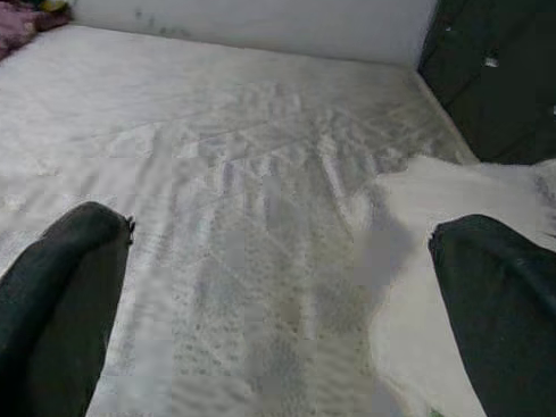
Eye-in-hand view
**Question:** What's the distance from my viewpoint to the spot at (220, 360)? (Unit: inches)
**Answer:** approx. 20.2 inches

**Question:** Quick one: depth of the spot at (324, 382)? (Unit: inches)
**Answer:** approx. 20.3 inches

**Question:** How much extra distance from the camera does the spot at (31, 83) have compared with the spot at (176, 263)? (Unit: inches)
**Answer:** approx. 15.1 inches

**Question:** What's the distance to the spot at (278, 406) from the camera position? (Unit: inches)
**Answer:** approx. 19.0 inches

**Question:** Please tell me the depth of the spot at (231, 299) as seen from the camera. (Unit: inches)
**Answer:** approx. 23.1 inches

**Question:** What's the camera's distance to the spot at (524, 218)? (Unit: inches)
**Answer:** approx. 20.6 inches

